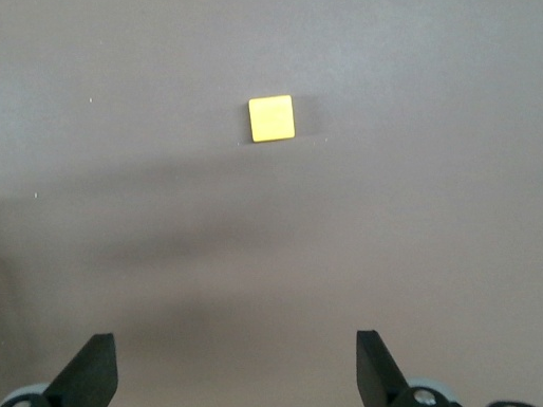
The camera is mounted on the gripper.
Query: how much up/down does the arm need to go, in the end effector's frame, to face the yellow block at column 272, row 113 straight on
Options: down by 0.11 m | up by 0.11 m
Result: up by 0.11 m
Query: Approach-axis distance from fingertips to the yellow block at column 272, row 113, please.
Options: 1.25 m | 0.34 m | 0.65 m | 0.18 m
Result: 0.34 m
Query: The gripper must shift which way to line up with the yellow block at column 272, row 113, left or right?
Options: left | right
Result: right
